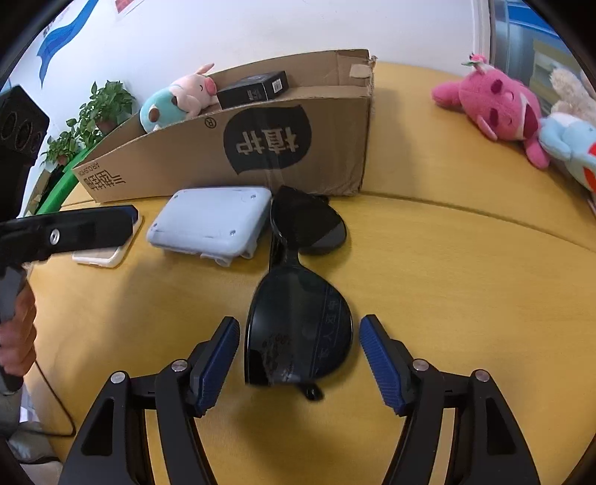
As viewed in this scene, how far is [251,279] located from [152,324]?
8.9 centimetres

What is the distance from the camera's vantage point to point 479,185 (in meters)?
0.168

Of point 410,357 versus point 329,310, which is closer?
point 410,357

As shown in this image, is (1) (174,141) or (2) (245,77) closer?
(1) (174,141)

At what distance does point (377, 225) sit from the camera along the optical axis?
161 mm

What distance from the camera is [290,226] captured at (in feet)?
0.473

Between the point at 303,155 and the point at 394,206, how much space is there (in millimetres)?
82

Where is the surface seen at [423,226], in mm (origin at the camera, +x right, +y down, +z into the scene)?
(94, -24, 154)

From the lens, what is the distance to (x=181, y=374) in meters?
0.066

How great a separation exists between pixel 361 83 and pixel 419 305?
41.4 cm

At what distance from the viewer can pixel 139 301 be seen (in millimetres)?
160

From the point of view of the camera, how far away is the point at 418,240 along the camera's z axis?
0.148 m

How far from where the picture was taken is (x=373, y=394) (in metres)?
0.102

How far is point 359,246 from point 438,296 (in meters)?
0.064

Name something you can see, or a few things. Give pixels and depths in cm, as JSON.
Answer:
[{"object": "wooden table", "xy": [465, 283], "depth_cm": 12.3}, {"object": "black sunglasses", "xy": [298, 329], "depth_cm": 10.2}, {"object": "cardboard box", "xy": [260, 149], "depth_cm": 14.9}]

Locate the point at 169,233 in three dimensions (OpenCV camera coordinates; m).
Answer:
(-0.102, -0.020, 0.159)

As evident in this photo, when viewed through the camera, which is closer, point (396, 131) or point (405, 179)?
point (405, 179)

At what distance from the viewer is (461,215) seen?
0.501 feet
